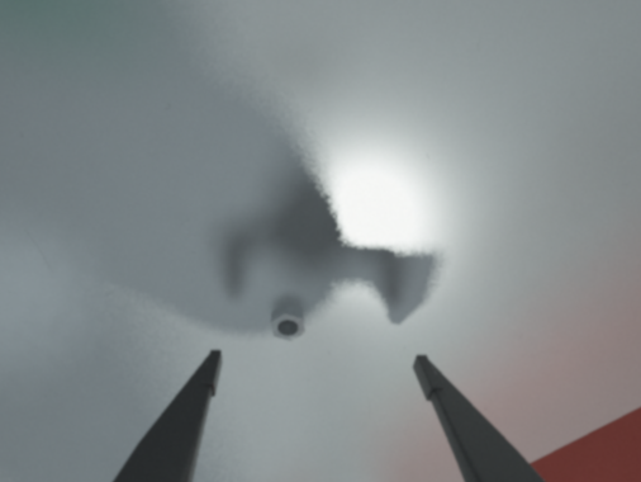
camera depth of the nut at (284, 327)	16.1 cm
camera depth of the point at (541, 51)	11.7 cm
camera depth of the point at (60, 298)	14.7 cm
